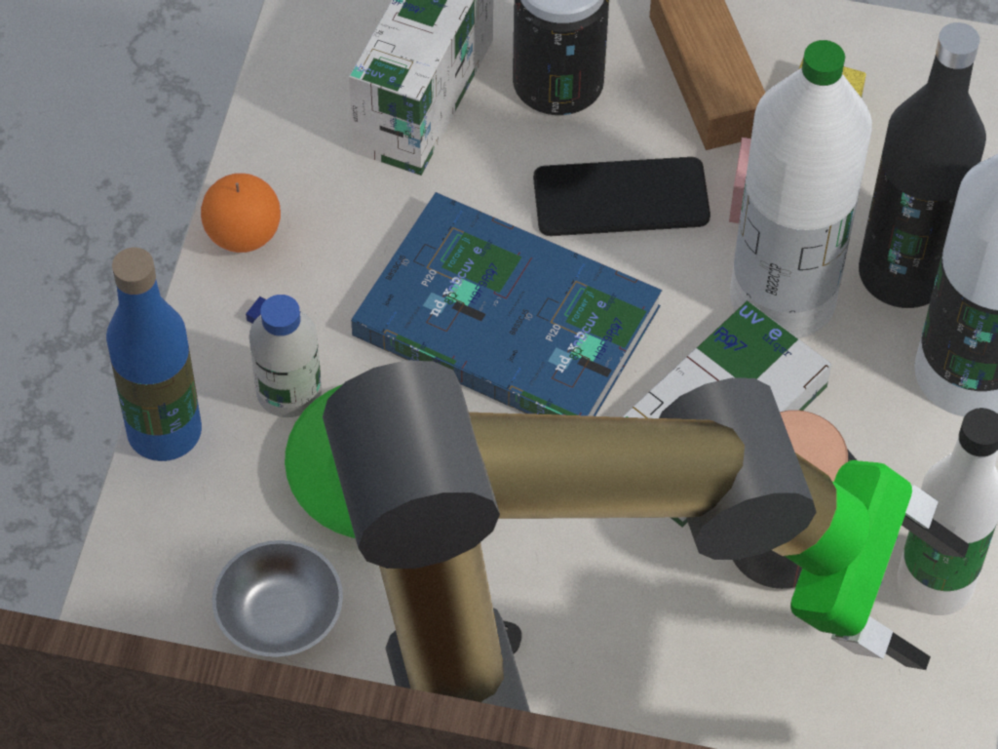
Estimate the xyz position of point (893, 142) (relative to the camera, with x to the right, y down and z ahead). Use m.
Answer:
(0.302, -0.177, 2.073)

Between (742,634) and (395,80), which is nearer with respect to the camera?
(742,634)

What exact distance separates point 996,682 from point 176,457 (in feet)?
2.158

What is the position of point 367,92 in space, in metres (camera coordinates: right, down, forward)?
(-0.107, -0.231, 2.217)

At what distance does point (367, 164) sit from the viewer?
229.3 centimetres

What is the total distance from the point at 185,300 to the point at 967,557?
671mm

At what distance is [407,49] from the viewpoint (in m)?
2.225

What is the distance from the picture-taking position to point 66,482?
3.102 metres

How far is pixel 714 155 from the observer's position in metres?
2.300

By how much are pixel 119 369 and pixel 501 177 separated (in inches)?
16.30

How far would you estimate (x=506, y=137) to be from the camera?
230.9 cm

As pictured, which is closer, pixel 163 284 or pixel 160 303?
pixel 160 303

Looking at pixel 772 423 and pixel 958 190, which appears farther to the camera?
pixel 958 190

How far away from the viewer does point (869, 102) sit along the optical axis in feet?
7.649

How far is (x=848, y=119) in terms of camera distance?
1994 mm

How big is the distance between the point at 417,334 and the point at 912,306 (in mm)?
407

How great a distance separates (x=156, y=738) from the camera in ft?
4.963

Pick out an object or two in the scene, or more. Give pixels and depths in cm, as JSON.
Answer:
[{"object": "phone", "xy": [621, 196], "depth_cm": 226.7}, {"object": "book", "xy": [507, 311], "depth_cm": 218.6}]
